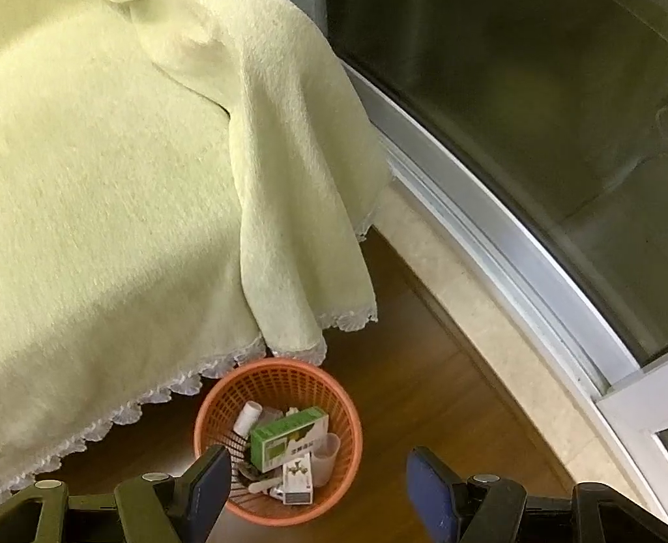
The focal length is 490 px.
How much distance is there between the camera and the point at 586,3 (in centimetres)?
55.2

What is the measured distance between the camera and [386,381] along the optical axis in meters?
0.777

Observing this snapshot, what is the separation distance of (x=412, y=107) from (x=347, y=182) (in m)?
0.491

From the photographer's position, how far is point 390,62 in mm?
976

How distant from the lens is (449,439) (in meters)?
0.731

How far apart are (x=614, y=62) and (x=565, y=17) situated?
0.326ft

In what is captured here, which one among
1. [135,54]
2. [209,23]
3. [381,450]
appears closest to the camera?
[209,23]

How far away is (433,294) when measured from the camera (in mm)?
853

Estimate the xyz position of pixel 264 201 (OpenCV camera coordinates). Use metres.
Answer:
(-0.063, -0.065, 0.443)

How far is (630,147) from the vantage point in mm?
596

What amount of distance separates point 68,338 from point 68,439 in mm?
257

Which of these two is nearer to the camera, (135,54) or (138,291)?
(138,291)

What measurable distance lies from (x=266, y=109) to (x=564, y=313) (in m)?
0.629

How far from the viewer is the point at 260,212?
451mm

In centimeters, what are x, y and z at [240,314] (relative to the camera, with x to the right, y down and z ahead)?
(-11.1, 5.0, 57.7)

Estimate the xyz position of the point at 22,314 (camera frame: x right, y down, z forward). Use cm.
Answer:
(-30.2, 3.2, 40.9)

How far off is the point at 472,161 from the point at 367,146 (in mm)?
408

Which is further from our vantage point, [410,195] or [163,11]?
[410,195]

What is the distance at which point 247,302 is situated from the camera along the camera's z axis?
22.55 inches

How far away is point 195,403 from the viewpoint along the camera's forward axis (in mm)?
737

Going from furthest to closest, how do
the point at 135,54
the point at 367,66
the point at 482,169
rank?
the point at 367,66
the point at 482,169
the point at 135,54

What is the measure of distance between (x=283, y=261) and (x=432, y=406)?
1.313ft
